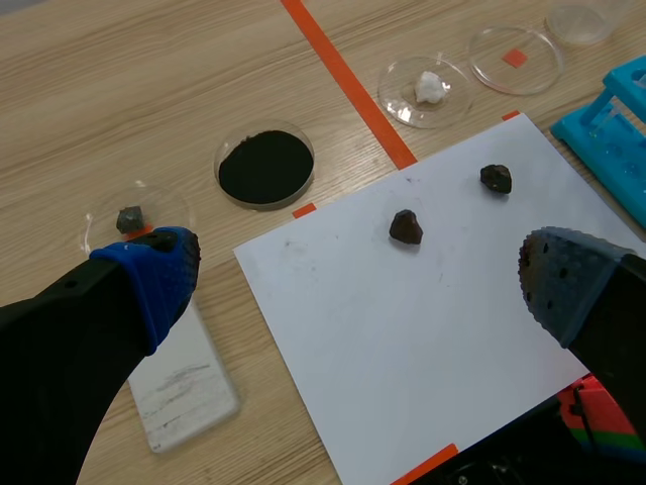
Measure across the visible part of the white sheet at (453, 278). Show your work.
Actual size ≈ 21.2 cm
Opposite edges: (402, 170), (518, 416)
Size in the image = √((518 − 402)² + (416 − 170)²) = 272 px
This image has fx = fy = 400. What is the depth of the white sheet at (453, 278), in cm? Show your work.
Distance from the camera = focal length × actual size ÷ size in the image = 400 × 21.2 ÷ 272 = 31.2 cm
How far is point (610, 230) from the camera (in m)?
0.327
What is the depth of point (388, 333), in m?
0.297
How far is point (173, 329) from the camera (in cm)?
28.7
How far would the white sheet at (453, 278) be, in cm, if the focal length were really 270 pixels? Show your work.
Distance from the camera = focal length × actual size ÷ size in the image = 270 × 21.2 ÷ 272 = 21.0 cm
